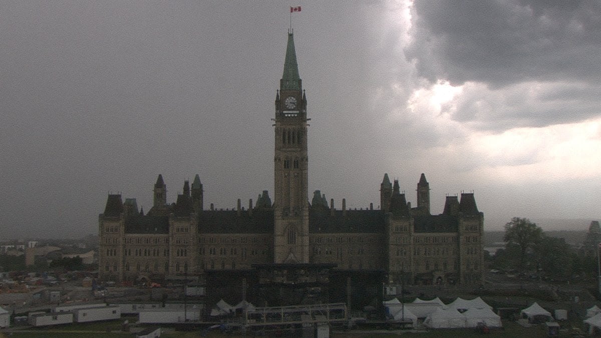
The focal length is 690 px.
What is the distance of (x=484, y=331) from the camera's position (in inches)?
3103

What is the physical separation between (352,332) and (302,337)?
6549mm

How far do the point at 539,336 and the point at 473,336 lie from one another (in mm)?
7076

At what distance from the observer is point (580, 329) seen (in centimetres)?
7825

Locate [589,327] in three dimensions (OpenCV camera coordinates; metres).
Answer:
(32.13, 17.64, 76.88)

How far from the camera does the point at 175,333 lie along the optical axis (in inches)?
3137

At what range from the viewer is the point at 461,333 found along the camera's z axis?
259ft

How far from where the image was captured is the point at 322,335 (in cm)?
7500

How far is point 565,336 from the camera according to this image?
75438 mm

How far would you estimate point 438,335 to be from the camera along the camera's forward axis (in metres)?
77.9

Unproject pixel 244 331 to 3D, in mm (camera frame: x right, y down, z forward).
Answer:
(-6392, 18408, 78500)

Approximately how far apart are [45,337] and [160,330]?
12.4 metres

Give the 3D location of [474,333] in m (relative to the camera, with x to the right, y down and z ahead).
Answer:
(20.03, 18.90, 79.62)

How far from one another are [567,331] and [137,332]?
48621 millimetres

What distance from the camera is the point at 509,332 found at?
7912 centimetres

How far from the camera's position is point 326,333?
7519 cm
